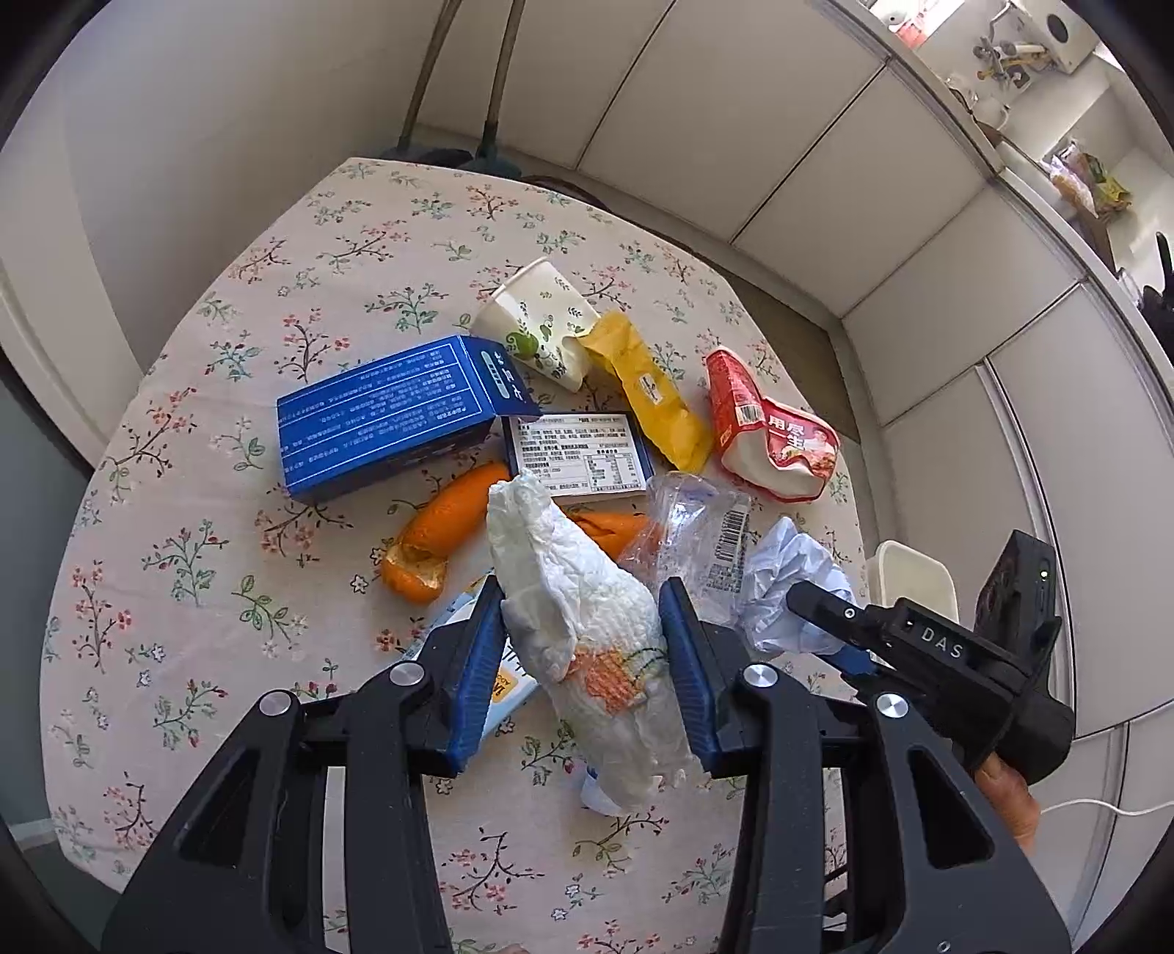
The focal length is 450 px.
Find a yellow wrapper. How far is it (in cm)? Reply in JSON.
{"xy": [613, 343], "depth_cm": 29.5}
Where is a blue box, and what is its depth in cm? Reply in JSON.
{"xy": [376, 419], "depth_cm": 20.2}
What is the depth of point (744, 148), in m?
0.723
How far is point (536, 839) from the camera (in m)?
0.184
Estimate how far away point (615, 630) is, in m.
0.103
